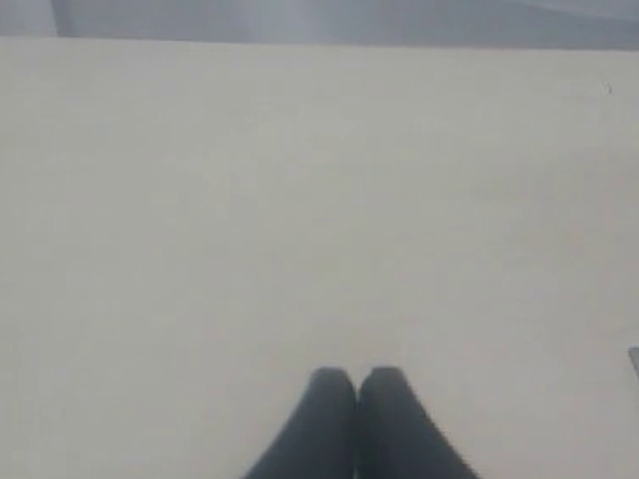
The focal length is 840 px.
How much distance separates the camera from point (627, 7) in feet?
2.692

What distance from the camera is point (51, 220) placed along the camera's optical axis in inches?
18.64

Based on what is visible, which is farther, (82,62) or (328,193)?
(82,62)

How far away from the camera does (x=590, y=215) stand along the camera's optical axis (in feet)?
1.569

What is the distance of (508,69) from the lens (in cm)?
63.6

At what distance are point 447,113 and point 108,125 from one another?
22.9cm

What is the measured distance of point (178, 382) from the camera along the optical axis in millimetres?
373

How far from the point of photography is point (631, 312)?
409 mm

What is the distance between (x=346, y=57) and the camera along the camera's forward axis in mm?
651

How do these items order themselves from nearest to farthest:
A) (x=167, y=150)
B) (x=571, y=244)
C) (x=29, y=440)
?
1. (x=29, y=440)
2. (x=571, y=244)
3. (x=167, y=150)

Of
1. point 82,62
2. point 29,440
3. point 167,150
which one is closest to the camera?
point 29,440

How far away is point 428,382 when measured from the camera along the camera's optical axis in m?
0.372

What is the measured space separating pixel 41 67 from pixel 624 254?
43.4 centimetres

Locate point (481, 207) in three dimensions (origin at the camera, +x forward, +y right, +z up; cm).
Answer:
(48.5, 9.5, 1.9)

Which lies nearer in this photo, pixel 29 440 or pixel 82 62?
pixel 29 440

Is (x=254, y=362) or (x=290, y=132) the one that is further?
(x=290, y=132)

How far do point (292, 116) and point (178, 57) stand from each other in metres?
0.129

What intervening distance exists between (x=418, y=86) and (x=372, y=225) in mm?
181

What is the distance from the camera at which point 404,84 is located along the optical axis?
612 millimetres

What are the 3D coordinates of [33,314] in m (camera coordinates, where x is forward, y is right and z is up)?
(0.411, -0.136, -0.036)

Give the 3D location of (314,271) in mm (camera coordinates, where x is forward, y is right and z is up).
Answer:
(435, -3, -17)

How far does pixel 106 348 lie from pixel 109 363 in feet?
0.035

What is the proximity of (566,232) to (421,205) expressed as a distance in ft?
0.274
